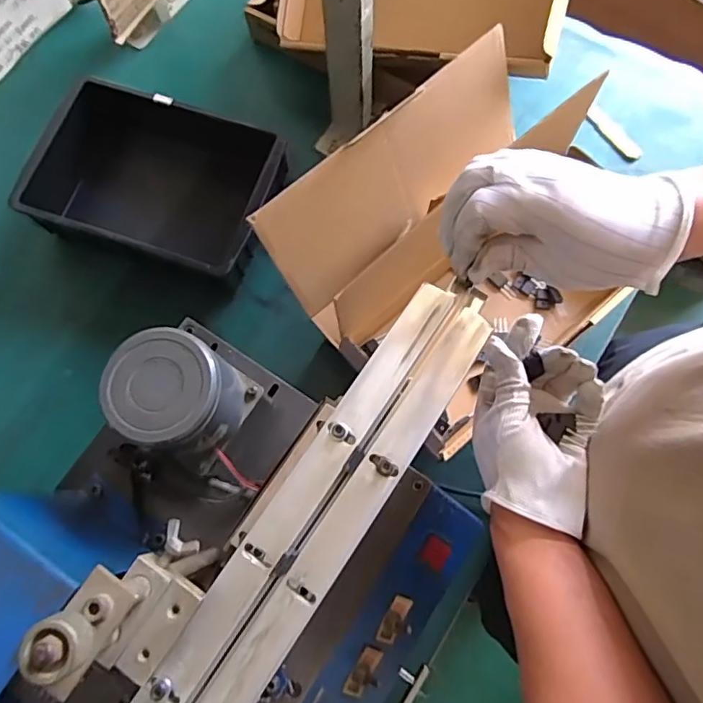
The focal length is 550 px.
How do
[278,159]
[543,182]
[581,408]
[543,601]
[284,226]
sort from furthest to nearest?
[278,159] > [284,226] > [581,408] > [543,601] > [543,182]

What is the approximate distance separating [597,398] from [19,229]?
0.735 meters

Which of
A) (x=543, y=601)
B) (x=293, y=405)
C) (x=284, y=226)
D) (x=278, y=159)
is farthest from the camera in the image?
(x=278, y=159)

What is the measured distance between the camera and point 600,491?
0.375 metres

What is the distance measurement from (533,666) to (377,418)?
172 millimetres

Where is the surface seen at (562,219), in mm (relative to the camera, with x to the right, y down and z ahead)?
(116, -73, 304)

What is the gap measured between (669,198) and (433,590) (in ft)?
1.154

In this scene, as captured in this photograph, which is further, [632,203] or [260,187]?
[260,187]

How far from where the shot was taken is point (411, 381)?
352 millimetres

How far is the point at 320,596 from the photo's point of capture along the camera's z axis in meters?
0.322

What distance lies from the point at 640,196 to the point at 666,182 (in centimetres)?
2.0

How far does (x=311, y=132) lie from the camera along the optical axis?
793 mm

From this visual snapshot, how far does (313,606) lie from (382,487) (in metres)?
0.076

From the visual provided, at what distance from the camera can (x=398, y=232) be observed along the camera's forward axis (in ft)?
2.082

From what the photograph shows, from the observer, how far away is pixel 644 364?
0.518 m

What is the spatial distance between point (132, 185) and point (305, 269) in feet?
1.017

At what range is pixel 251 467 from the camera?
1.532 feet

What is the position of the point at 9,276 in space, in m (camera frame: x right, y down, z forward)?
(-0.454, -0.100, 0.727)

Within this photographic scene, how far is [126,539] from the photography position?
16.93 inches

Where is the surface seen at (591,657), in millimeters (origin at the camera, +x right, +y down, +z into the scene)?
(137, 174, 326)

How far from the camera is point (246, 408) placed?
1.385 ft

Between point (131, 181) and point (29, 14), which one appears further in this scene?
point (131, 181)

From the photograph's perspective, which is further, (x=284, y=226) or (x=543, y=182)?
(x=284, y=226)
